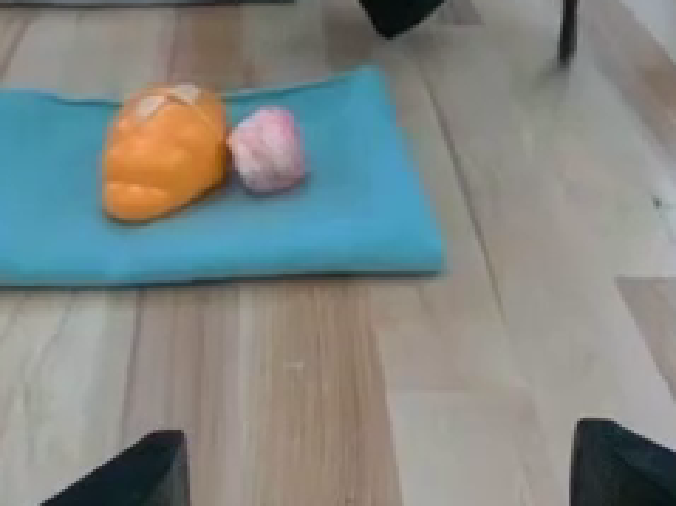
Could a parallel gripper set to 7.6 cm close around the orange produce? Answer in JSON.
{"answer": true}
